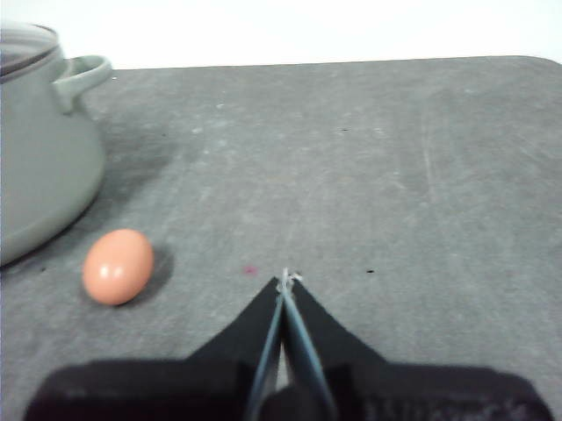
whether pixel (383, 327) is farther from the viewer than pixel (447, 117) No
the camera and pixel (180, 278) less than 26 inches apart? Yes
Is the camera more than 4.7 inches away from pixel (447, 327)? Yes
Depth-wise, which is further back, pixel (414, 145) or pixel (29, 246)? Pixel (414, 145)
If I'm looking through this camera, how far away is pixel (363, 287)? In inches, please. 10.9 inches
